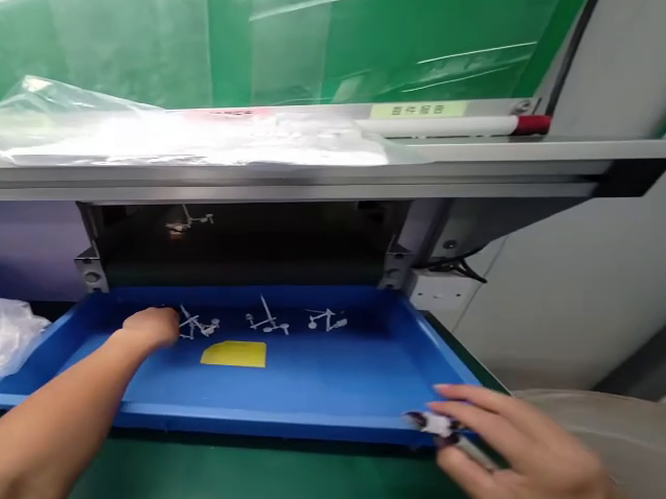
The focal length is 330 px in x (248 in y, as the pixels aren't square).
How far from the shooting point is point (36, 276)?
1.543 ft

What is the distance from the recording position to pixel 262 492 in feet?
0.908

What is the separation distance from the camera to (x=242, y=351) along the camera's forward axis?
1.605ft

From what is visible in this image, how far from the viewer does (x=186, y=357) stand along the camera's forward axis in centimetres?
45.0

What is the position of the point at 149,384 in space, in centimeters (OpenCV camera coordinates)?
(-24.1, 24.2, 37.2)

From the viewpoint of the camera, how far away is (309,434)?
34.0 centimetres

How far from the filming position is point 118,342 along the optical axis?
1.010 feet

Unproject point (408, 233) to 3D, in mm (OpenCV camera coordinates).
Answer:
(115, -29, 637)

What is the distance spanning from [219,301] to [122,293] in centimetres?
21.1

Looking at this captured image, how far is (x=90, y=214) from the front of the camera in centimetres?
53.0

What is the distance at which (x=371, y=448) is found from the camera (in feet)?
1.188

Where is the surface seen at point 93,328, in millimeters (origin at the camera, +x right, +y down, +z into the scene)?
(-412, 178, 474)

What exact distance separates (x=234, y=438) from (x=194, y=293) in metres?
0.399

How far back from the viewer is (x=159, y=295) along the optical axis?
2.028ft

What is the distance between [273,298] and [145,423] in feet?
1.327
